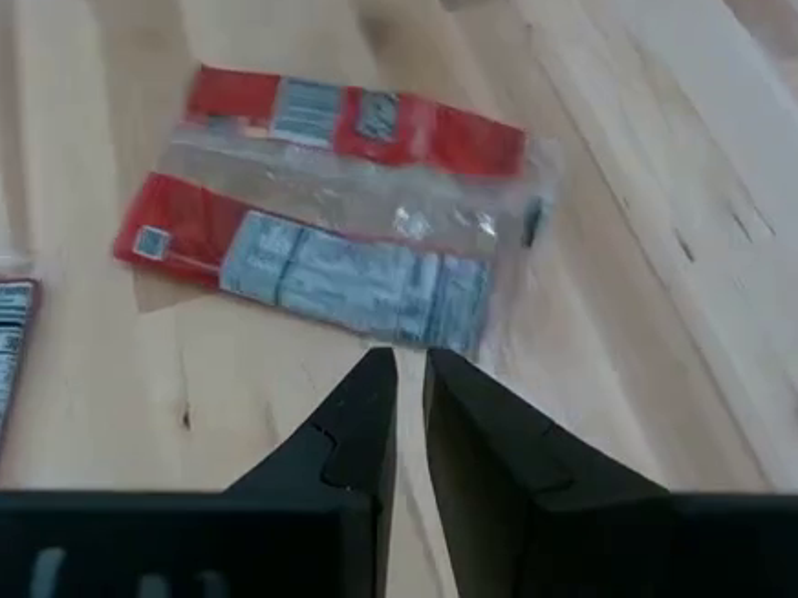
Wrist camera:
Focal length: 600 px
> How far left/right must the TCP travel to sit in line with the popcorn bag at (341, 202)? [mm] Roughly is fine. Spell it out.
left: sixteen millimetres
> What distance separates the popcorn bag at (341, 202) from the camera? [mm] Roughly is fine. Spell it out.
two hundred sixty-eight millimetres
